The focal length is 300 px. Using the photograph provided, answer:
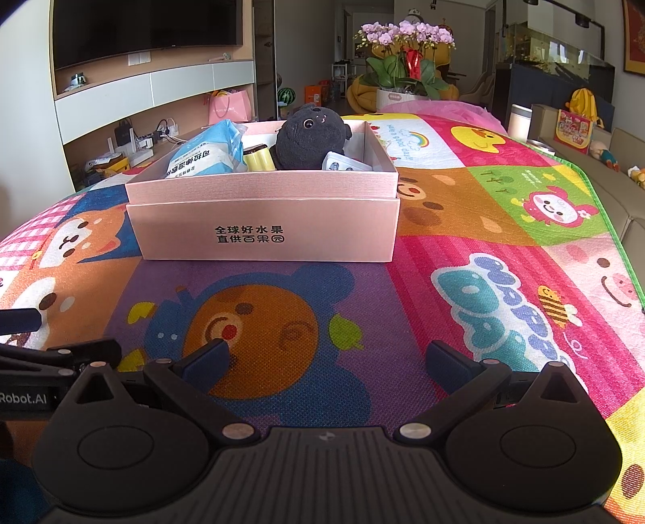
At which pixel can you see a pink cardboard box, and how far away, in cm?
(262, 238), 20.4 cm

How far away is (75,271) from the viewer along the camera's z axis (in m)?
0.210

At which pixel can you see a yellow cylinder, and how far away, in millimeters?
(260, 158), 234 millimeters

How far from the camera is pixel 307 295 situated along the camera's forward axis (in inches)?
7.47

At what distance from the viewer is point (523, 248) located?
0.262m

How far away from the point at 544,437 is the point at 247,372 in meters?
0.134

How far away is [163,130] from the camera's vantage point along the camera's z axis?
1.609m

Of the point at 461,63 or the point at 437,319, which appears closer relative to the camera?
the point at 437,319

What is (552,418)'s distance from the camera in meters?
0.049

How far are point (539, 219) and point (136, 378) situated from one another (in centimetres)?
41.6

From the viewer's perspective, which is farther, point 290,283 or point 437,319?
point 290,283

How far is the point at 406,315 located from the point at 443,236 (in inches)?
4.30

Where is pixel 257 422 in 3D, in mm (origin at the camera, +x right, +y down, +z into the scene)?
(-32, 69, 123)

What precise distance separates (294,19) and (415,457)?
440.4cm

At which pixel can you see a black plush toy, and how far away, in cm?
[308, 135], 26.9 cm

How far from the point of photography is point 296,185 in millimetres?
181

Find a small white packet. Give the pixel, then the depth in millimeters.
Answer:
(343, 163), 267 millimeters

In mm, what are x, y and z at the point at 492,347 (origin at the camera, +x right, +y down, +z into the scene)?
(96, 45, 153)

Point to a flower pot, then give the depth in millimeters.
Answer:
[403, 81], 1006 millimeters

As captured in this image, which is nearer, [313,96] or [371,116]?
[371,116]

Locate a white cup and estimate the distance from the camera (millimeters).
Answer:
(518,121), 656 millimeters

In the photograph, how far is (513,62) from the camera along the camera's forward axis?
4.740 feet

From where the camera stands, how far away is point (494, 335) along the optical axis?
0.159 metres
